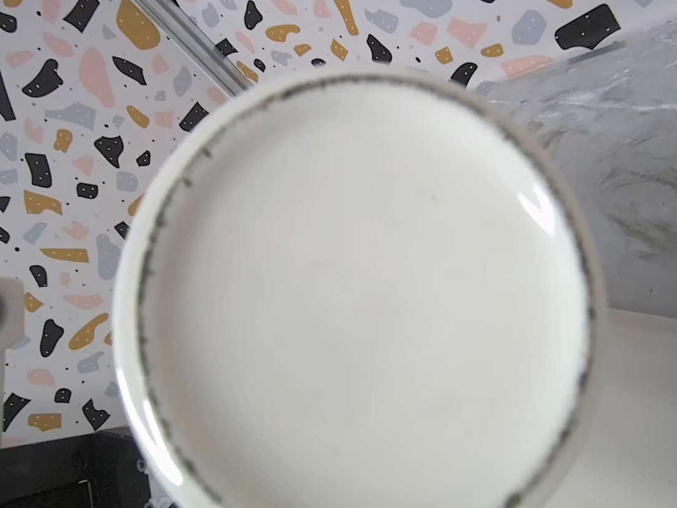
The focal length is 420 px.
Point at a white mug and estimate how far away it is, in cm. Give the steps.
Pixel: (359, 300)
Opposite edges: (152, 183), (543, 502)
Apparent size = √((543 − 152)² + (502 − 183)²) = 505 px
Physical size ≈ 7.1 cm
Depth = focal length × physical size ÷ apparent size = 420 × 7.1 ÷ 505 = 5.9 cm
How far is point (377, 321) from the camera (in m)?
0.064
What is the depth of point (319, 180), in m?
0.065
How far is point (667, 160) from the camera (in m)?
0.298
